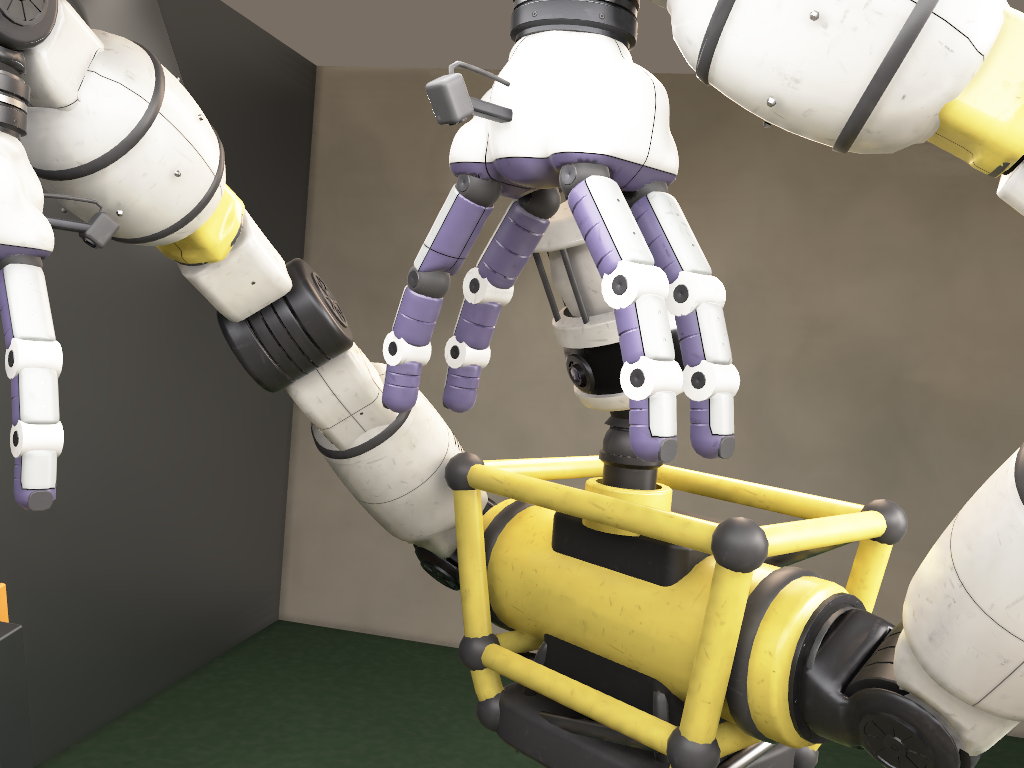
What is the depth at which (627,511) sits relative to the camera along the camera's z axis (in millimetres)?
1029

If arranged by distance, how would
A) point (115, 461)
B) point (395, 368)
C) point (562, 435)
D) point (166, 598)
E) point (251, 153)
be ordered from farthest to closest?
1. point (562, 435)
2. point (251, 153)
3. point (166, 598)
4. point (115, 461)
5. point (395, 368)

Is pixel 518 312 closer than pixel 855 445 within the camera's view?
No

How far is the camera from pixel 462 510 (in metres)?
1.235

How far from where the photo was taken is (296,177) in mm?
4469

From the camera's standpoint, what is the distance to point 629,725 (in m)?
1.035

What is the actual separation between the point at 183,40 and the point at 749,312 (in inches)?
99.14

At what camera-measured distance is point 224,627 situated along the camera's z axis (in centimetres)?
419.7

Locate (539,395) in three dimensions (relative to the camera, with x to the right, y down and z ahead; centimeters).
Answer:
(12.6, 5.3, 438.8)

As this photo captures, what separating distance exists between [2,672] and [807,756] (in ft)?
2.965

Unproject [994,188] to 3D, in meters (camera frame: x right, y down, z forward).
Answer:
(1.984, -0.804, 3.931)

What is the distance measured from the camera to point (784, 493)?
4.011 ft

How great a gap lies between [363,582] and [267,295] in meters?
3.786

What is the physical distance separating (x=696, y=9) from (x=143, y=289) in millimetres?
3161

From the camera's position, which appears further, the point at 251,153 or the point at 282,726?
the point at 251,153

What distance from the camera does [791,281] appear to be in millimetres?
4123

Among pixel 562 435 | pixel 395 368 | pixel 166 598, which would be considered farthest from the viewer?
pixel 562 435

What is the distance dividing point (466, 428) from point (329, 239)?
1125 mm

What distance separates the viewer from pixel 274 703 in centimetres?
371.7

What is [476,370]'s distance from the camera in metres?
0.739

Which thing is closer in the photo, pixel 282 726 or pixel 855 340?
pixel 282 726

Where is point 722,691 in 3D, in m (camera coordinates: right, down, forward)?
(0.211, 0.308, 0.958)

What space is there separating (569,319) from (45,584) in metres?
2.585
